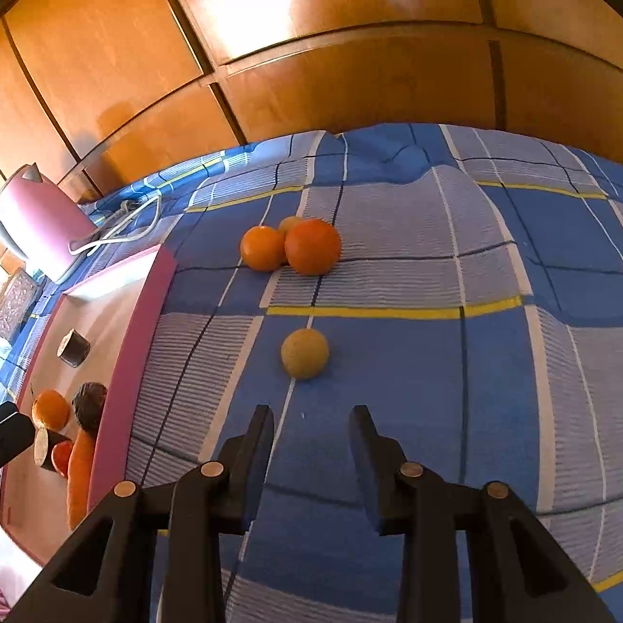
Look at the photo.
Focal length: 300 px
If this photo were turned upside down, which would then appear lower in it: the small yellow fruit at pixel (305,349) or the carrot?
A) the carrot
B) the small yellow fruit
B
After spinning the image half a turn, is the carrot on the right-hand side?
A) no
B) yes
B
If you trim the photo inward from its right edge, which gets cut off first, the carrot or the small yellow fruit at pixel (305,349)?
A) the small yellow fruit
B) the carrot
A
